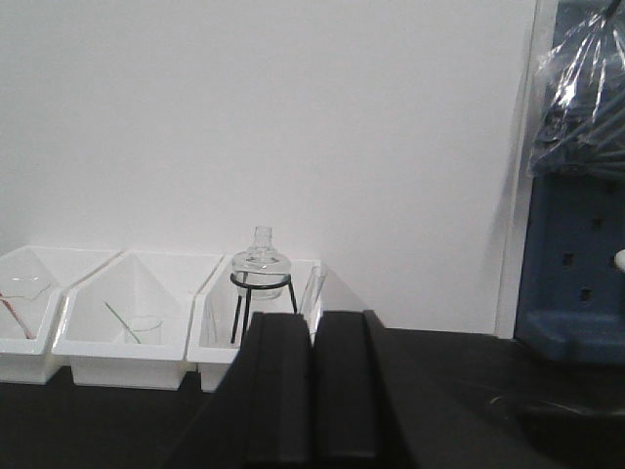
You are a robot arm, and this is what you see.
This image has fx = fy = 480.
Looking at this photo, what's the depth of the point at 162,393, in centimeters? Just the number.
57.8
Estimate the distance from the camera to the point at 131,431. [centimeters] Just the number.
51.0
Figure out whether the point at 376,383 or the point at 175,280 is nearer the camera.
point at 376,383
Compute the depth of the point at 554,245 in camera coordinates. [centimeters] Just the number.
72.2
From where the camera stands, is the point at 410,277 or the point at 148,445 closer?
point at 148,445
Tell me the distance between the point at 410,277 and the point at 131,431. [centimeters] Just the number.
45.1
